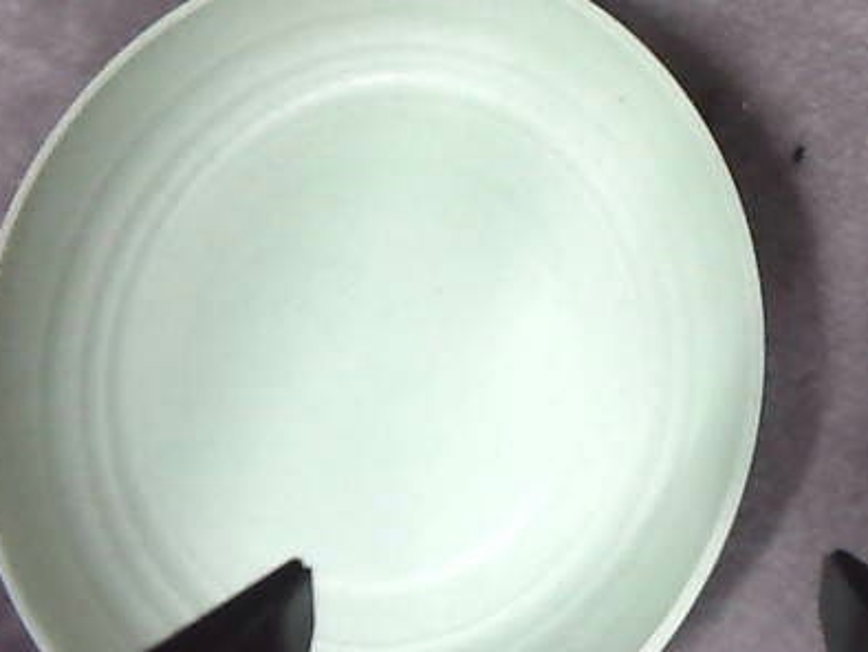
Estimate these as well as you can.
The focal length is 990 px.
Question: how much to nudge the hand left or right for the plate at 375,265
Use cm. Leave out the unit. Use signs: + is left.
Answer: +5.0

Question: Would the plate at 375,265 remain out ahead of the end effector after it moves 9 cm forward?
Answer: Yep

